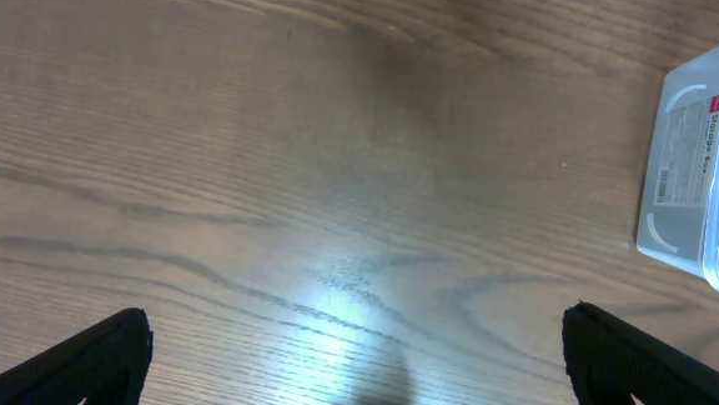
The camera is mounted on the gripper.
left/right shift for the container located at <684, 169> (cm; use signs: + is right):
22
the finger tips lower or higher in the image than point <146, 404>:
higher
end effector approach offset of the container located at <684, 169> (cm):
19
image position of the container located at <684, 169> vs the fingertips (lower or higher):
higher
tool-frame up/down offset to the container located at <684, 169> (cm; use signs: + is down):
5
